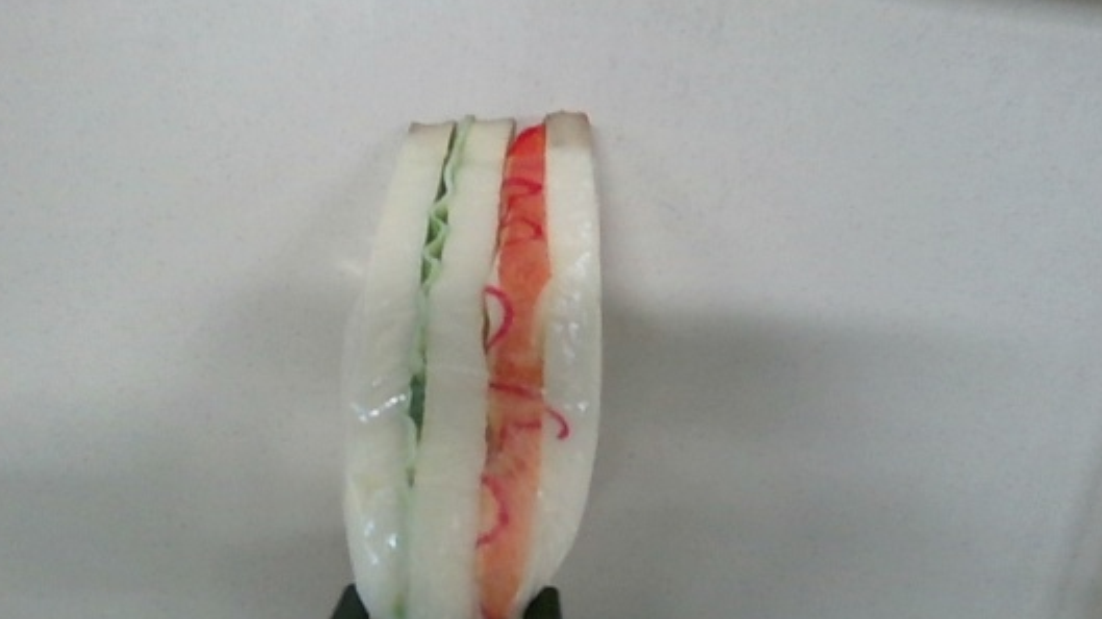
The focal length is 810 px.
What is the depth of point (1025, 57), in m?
0.207
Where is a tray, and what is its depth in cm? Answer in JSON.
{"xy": [94, 382], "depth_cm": 22.4}
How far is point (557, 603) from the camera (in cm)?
14.8
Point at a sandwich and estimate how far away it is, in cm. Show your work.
Pixel: (471, 401)
Edges: (344, 479), (590, 479)
Span in pixels = 590 − 344 = 246 px
True span ≈ 4.7 cm
Depth = focal length × true span ÷ span in pixels = 810 × 4.7 ÷ 246 = 15.5 cm
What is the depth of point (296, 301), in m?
0.219
